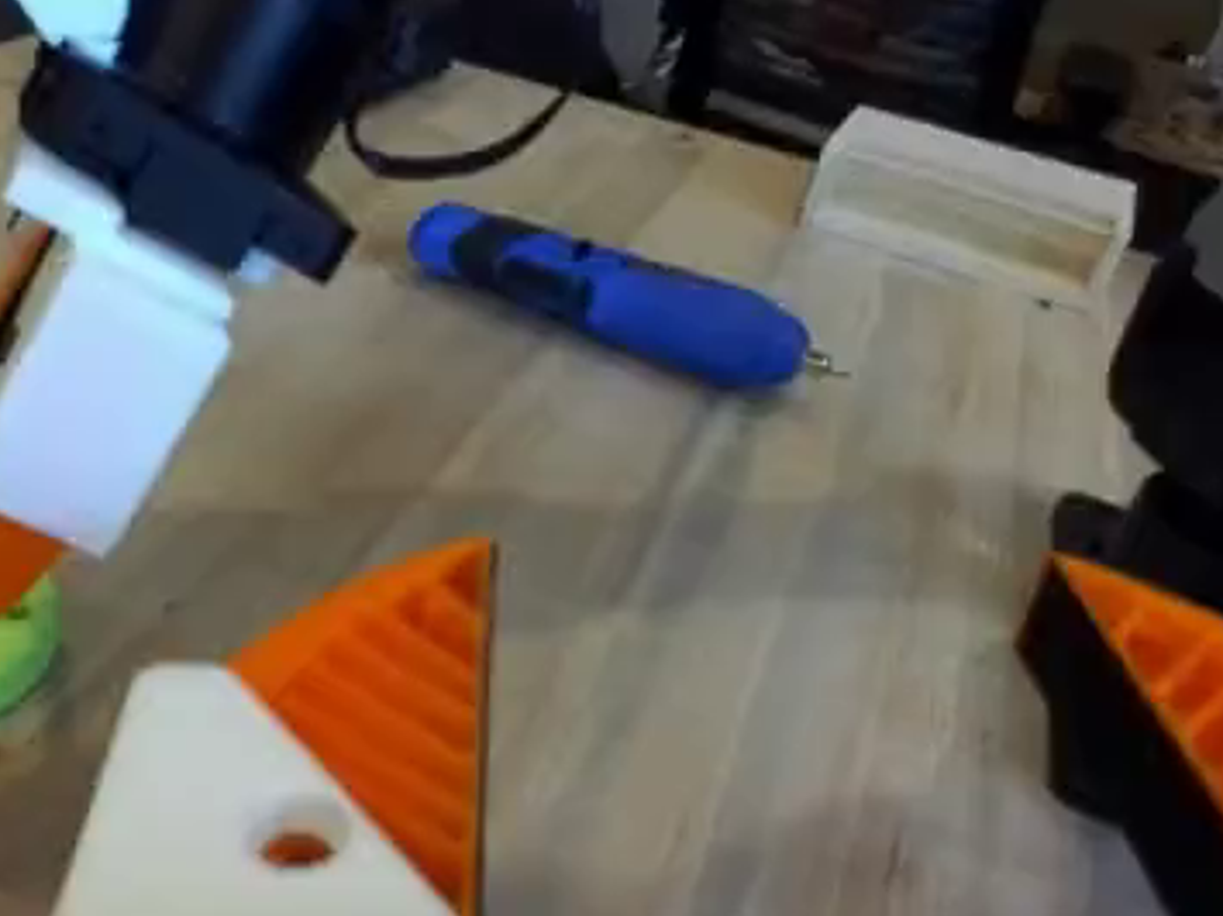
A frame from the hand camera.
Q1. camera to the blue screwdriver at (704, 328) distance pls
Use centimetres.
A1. 58.3 centimetres from the camera.

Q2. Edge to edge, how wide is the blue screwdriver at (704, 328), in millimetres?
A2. roughly 41 millimetres

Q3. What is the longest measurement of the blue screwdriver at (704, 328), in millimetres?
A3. Approximately 225 millimetres.

